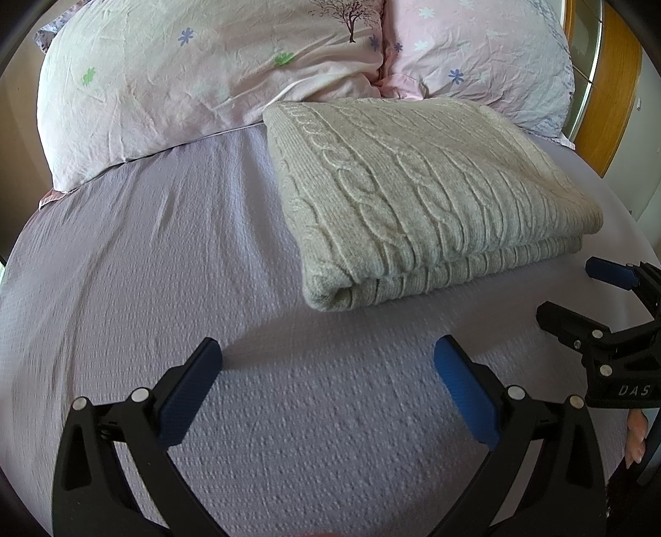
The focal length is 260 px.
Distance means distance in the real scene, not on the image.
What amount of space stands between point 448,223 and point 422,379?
0.072 metres

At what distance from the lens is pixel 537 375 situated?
0.328 feet

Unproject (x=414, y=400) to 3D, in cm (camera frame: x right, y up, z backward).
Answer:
(3.8, -5.9, -10.0)

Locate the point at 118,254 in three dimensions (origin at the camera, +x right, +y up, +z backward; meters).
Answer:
(-0.162, 0.011, -0.146)

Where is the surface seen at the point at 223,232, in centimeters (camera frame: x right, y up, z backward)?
(-6.9, 2.3, -15.5)

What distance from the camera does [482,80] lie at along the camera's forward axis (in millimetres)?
249

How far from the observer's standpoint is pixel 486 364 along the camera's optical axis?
107 mm

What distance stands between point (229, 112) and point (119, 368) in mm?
272

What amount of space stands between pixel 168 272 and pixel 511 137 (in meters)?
0.289

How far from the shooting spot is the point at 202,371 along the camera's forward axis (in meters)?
0.087

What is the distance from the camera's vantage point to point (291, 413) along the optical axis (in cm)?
9.6

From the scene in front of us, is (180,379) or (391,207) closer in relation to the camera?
(180,379)

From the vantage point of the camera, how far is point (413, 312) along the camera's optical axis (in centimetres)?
12.7

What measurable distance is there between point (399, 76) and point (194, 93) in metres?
0.261

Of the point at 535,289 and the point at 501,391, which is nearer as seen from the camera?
the point at 501,391

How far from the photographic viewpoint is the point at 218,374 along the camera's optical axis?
10.5 cm

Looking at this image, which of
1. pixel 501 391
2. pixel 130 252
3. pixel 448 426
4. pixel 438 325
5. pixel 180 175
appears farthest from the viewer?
pixel 180 175

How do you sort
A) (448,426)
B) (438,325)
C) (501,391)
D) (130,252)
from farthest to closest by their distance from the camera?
(130,252), (438,325), (448,426), (501,391)

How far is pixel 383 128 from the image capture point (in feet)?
0.428

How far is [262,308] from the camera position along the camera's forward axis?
124 mm

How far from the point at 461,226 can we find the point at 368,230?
0.043 meters

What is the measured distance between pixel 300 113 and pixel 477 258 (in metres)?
0.145

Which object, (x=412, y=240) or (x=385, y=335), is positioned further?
(x=385, y=335)
